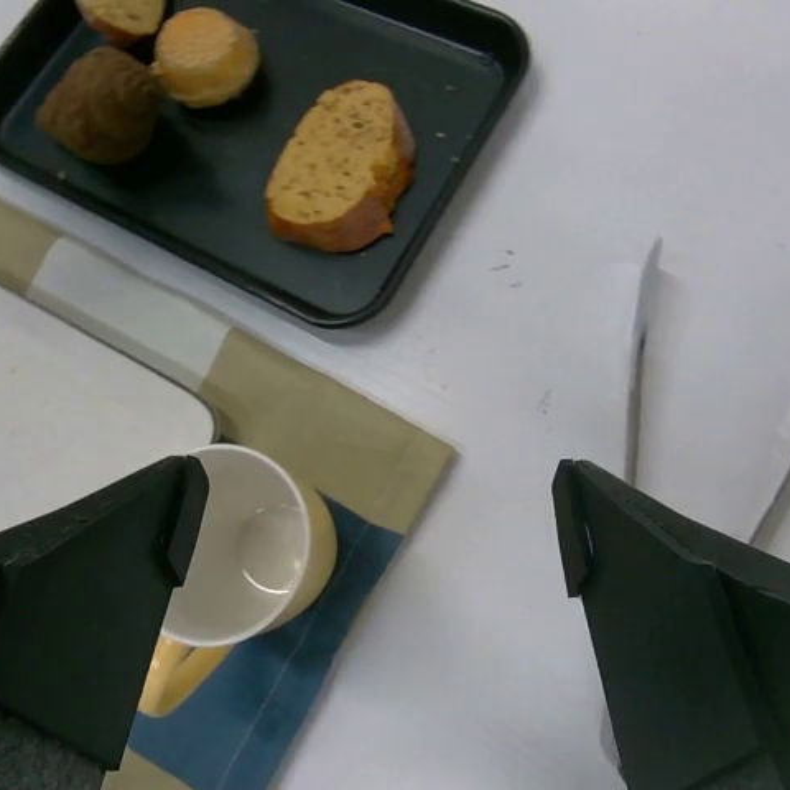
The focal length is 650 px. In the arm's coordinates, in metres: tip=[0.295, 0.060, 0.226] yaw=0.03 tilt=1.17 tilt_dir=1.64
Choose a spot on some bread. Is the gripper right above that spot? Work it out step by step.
Bread: pixel (206, 65)
Spot straight below the gripper: (432, 540)
Offset right in the picture: about -0.137 m
Offset up in the picture: about 0.292 m
Picture right, in the arm's axes = (cos(yaw), sin(yaw)) = (cos(0.03), sin(0.03)) = (1.000, 0.030)
Picture up, in the arm's axes = (-sin(yaw), cos(yaw)) = (-0.030, 1.000)
Move = offset right * picture right + offset up * picture up = -0.137 * (1.000, 0.030) + 0.292 * (-0.030, 1.000) = (-0.146, 0.288) m
New position = tip + move = (0.295, 0.060) + (-0.146, 0.288) = (0.149, 0.348) m
Length of the move = sqrt((-0.146)^2 + 0.288^2) = 0.323 m
Lined up (within 0.02 m)? 0.323 >= 0.02, so no
